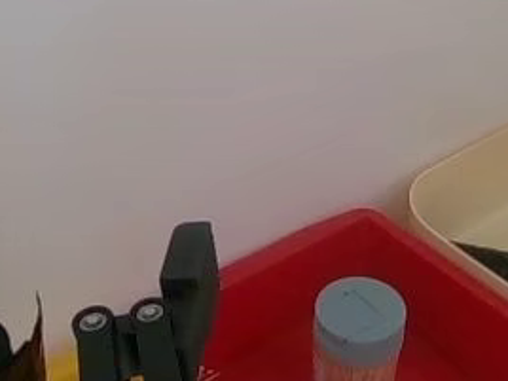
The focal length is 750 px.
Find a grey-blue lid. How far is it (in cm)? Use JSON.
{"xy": [359, 309], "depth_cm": 41.5}
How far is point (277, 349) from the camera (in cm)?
49.2
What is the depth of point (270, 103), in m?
0.431
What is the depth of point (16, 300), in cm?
35.9
